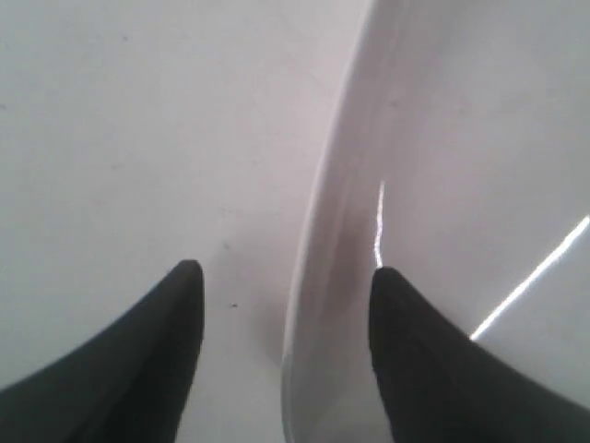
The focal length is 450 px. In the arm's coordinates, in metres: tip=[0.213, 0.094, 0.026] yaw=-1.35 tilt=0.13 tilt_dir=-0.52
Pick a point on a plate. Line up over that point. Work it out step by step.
Plate: pixel (461, 138)
Spot straight below the gripper: (283, 277)
Gap right in the image ≈ 0.055 m
Gap up in the image ≈ 0.046 m
Image right, in the arm's axes = (cos(yaw), sin(yaw)) = (cos(-1.35), sin(-1.35)) = (0.219, -0.976)
Image up, in the arm's axes = (-sin(yaw), cos(yaw)) = (0.976, 0.219)
Move = gap right × image right + gap up × image up = 0.055 × (0.219, -0.976) + 0.046 × (0.976, 0.219) = (0.057, -0.044) m
Goal = tip + move = (0.213, 0.094) + (0.057, -0.044) = (0.270, 0.050) m
Length of the move = √(0.057² + (-0.044)²) = 0.072 m
Already lined up (within 0.02 m)? 0.072 ≥ 0.02, so no
